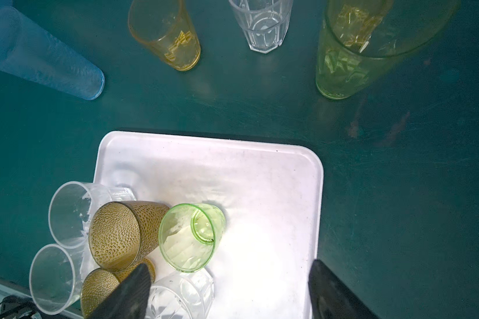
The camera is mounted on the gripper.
Q1. What is the remaining forward travel for the fingers to reach the tray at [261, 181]?
[a] 0.182 metres
[b] 1.500 metres
[c] 0.743 metres
[d] 0.368 metres
A1. [a]

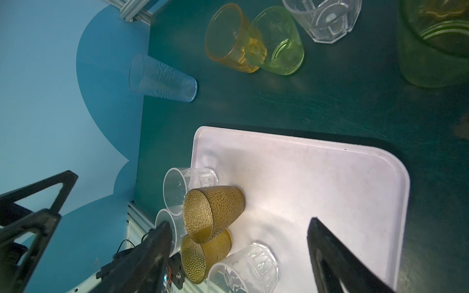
Q2. What is the remaining forward travel for the fingers to reach the pale blue tumbler?
[a] 1.220 metres
[b] 0.306 metres
[c] 0.611 metres
A2. [b]

